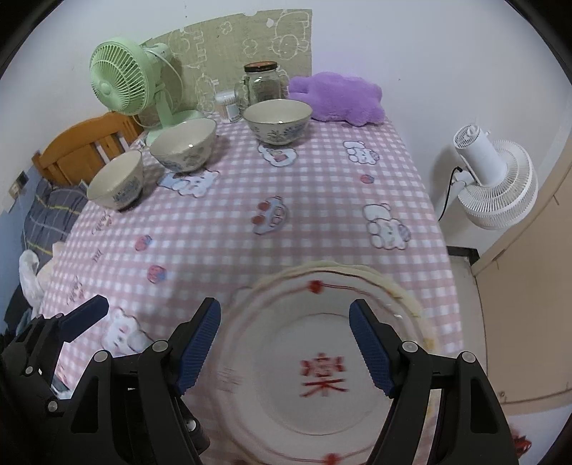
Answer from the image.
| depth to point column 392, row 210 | 11 in |
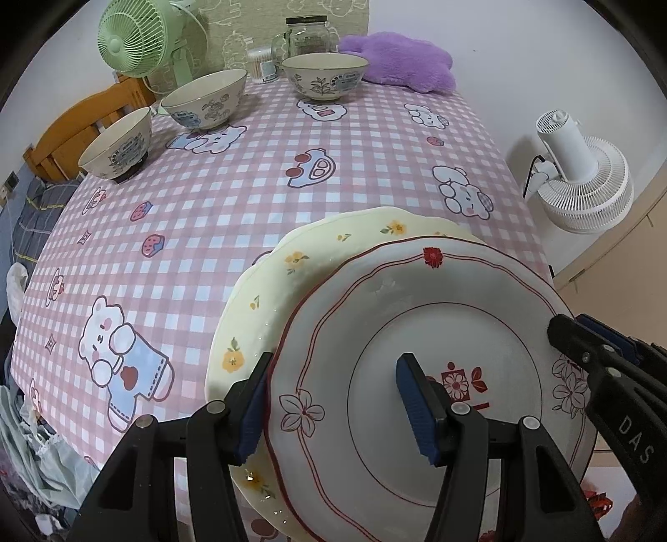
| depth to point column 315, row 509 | 3 in |
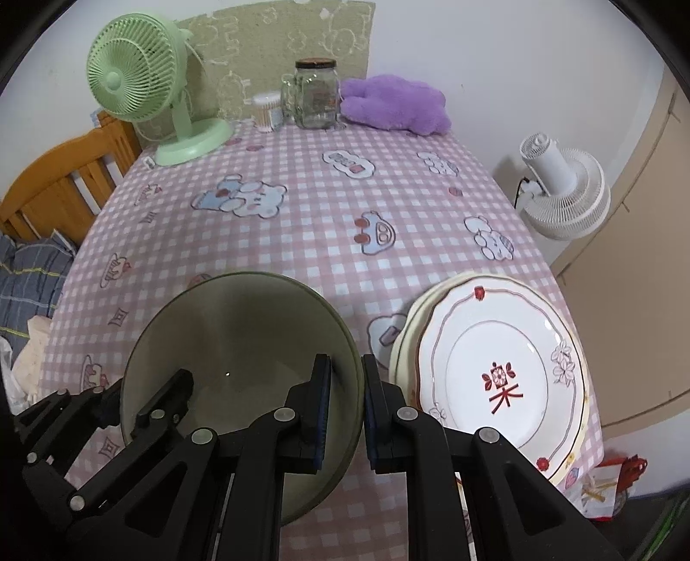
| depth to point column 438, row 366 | 7 in |
